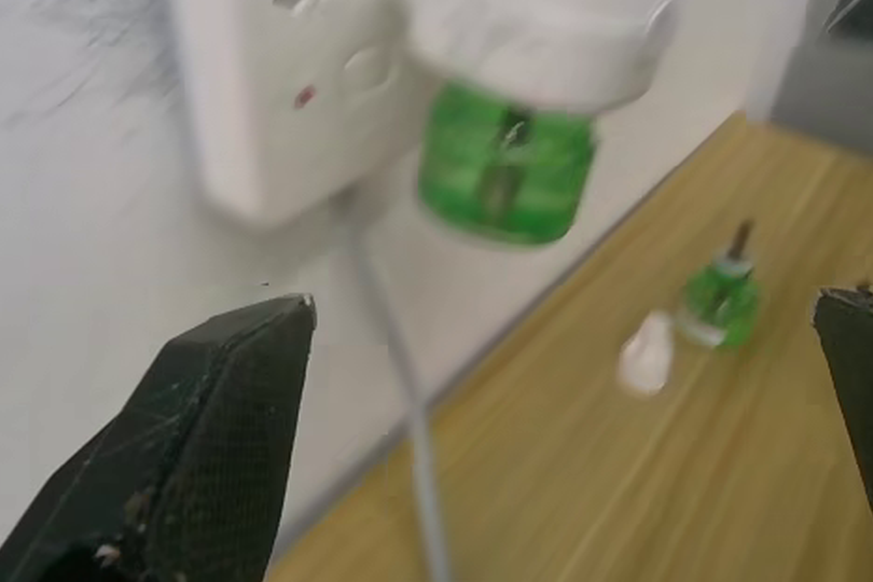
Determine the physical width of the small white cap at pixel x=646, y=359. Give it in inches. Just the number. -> 1.0
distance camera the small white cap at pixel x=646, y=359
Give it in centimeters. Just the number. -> 39.1
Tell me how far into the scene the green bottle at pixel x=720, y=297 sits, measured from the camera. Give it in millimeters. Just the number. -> 417
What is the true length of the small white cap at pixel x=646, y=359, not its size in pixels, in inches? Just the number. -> 1.8
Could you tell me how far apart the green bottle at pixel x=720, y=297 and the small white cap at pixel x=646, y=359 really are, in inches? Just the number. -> 2.4
